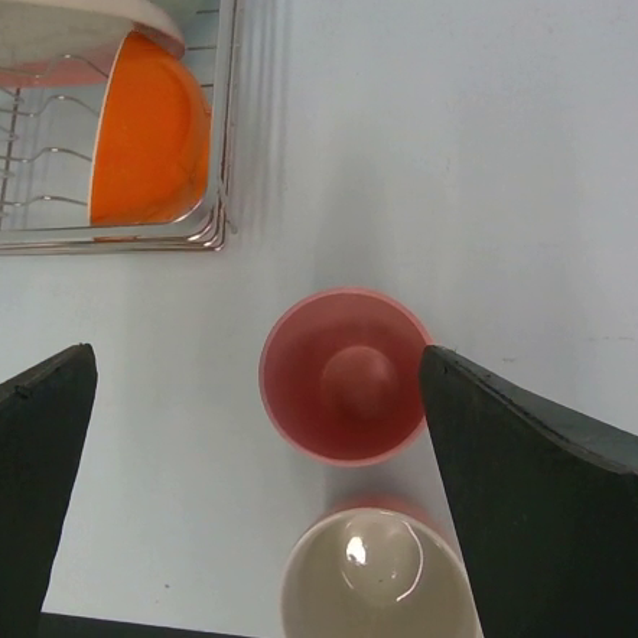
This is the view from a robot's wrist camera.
Suppose a hand presses on the camera-view left side of the cup at column 345, row 376 and shoves it sideways; will the cup at column 345, row 376 go away from the gripper or toward the gripper?
a) away from the gripper b) toward the gripper
Answer: a)
When laying out callouts, which side of the cup at column 345, row 376, right or left, is farther from the gripper?
a) right b) left
Answer: a)
